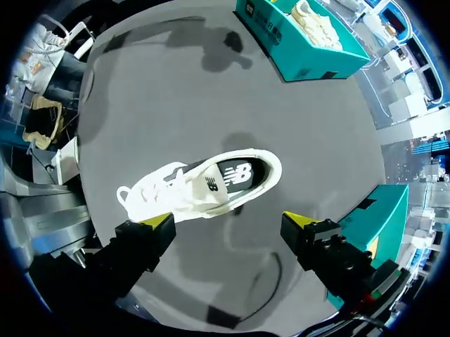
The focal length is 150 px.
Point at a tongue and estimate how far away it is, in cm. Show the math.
Position in the image: (207, 189)
Endpoints: (200, 173), (214, 206)
Apparent size = sqrt((214 - 200)^2 + (206 - 173)^2) = 36 px
Actual size ≈ 4.8 cm
Depth = focal length * actual size / apparent size = 150 * 4.8 / 36 = 20.0 cm
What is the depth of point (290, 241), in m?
0.086
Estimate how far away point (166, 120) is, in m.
0.294
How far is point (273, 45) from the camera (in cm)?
28.2
